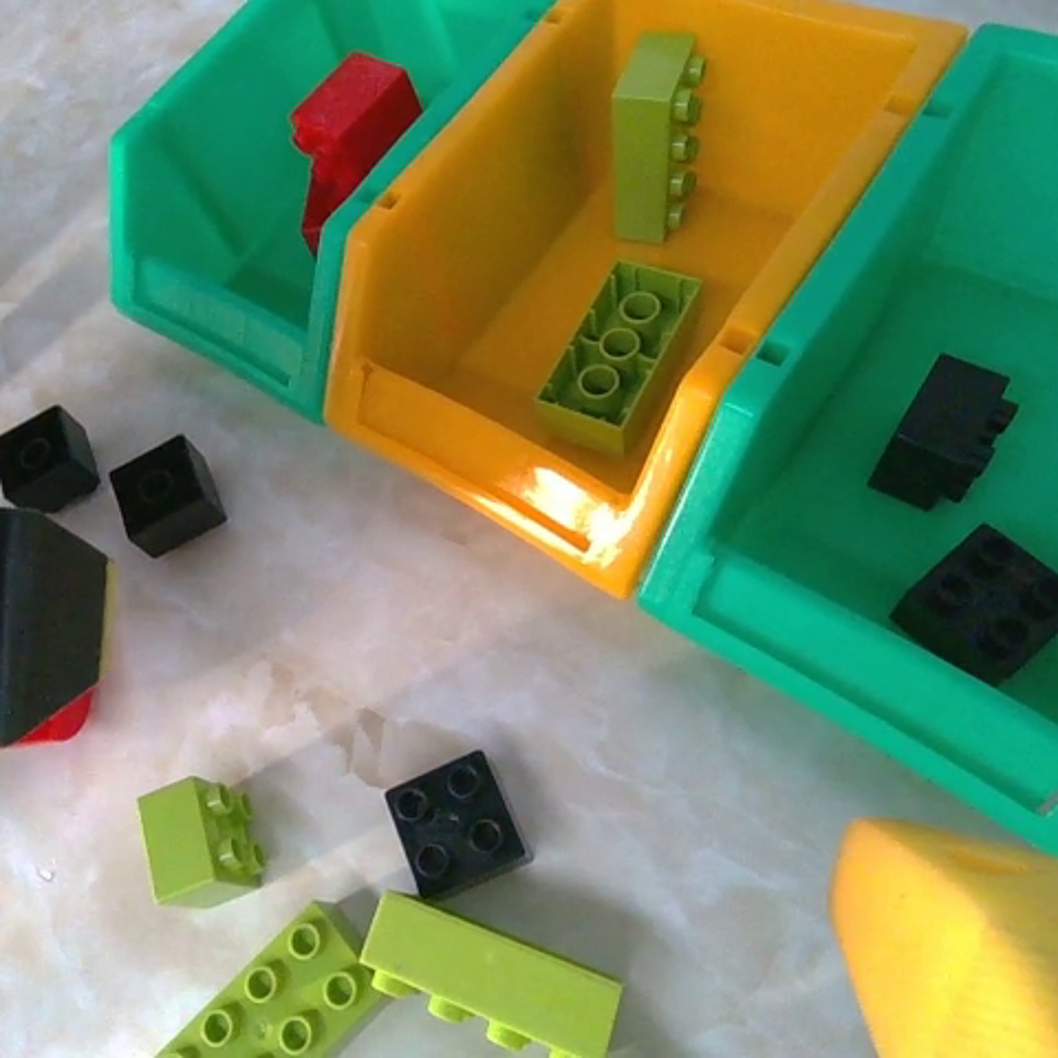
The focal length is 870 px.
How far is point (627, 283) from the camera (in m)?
0.304
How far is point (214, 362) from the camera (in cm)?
33.2
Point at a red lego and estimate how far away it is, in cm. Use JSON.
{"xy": [364, 109], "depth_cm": 32.2}
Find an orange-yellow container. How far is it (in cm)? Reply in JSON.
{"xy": [486, 252], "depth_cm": 30.6}
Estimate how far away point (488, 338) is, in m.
0.327
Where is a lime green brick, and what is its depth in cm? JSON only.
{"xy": [534, 997], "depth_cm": 20.9}
